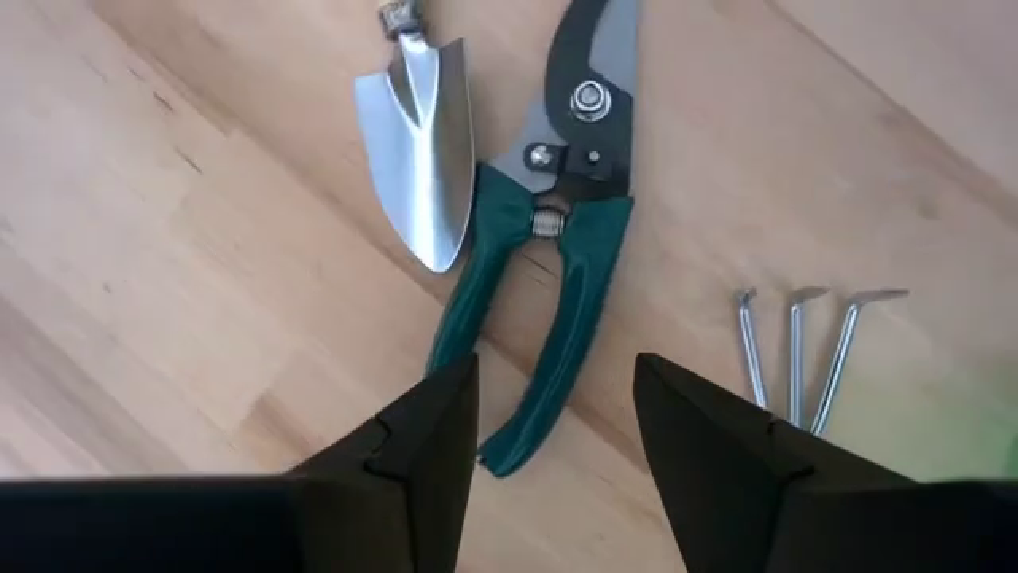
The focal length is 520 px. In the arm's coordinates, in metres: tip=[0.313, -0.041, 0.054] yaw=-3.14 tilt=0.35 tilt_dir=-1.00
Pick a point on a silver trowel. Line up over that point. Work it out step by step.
Silver trowel: pixel (415, 96)
Spot straight below the gripper: (578, 343)
Offset right in the picture: about -0.052 m
Offset up in the picture: about 0.078 m
Picture right, in the arm's axes = (cos(yaw), sin(yaw)) = (cos(-3.14), sin(-3.14)) = (-1.000, -0.002)
Picture up, in the arm's axes = (-sin(yaw), cos(yaw)) = (0.002, -1.000)
Move = offset right * picture right + offset up * picture up = -0.052 * (-1.000, -0.002) + 0.078 * (0.002, -1.000) = (0.052, -0.078) m
New position = tip + move = (0.313, -0.041) + (0.052, -0.078) = (0.365, -0.119) m
Distance to move = sqrt(0.052^2 + (-0.078)^2) = 0.094 m
Already lined up (within 0.02 m)? 0.094 >= 0.02, so no
